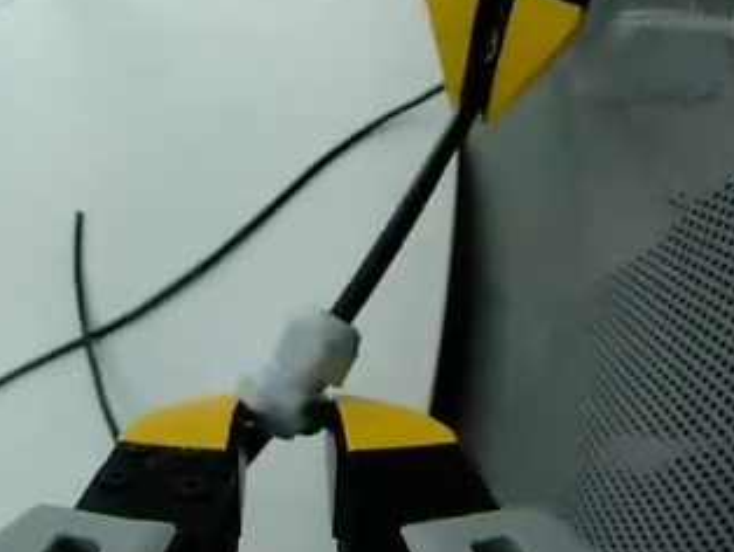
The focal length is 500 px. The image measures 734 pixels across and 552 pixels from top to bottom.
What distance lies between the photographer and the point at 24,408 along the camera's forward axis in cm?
29.8

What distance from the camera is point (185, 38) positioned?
0.47 m

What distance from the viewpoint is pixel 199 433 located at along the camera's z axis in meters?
0.09

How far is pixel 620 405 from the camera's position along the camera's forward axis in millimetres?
251

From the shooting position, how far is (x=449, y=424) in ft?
0.88

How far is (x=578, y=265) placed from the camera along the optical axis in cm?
29.3

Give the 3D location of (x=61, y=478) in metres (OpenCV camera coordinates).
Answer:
(-0.194, 0.149, 0.271)

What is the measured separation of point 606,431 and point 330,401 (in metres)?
0.20

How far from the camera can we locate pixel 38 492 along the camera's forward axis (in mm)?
267

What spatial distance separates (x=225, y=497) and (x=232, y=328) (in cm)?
24.4

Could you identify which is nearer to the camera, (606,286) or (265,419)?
(265,419)

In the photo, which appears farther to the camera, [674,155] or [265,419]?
[674,155]

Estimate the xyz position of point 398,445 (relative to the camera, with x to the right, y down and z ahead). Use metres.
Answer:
(0.007, 0.032, 0.090)

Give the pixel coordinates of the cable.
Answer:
(393,228)

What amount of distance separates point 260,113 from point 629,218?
30.4cm

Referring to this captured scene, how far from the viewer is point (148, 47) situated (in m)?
0.48

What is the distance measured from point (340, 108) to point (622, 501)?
1.137 ft

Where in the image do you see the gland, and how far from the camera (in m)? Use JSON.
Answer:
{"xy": [300, 363], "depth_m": 0.118}

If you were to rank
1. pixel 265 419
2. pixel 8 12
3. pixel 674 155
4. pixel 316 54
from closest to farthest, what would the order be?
pixel 265 419 → pixel 674 155 → pixel 316 54 → pixel 8 12
